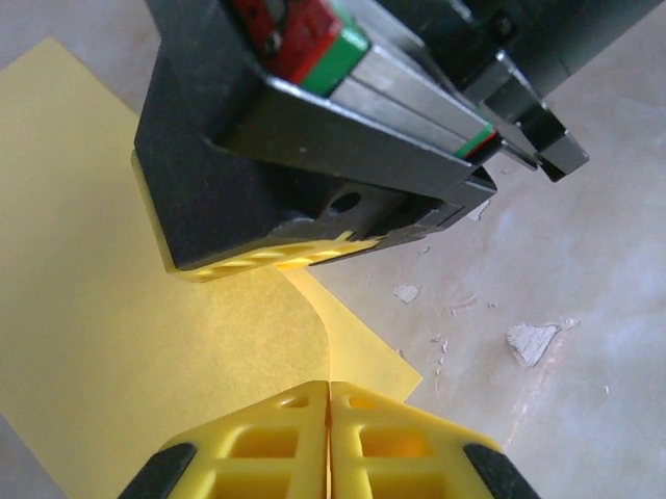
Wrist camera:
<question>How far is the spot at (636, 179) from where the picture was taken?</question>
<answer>15.0 centimeters</answer>
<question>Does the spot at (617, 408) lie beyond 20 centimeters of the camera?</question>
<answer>No</answer>
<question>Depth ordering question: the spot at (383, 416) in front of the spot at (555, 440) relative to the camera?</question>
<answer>Yes</answer>
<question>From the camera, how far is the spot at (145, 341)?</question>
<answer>13.3 centimeters</answer>
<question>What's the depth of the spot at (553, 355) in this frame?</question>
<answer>13.3 centimeters</answer>
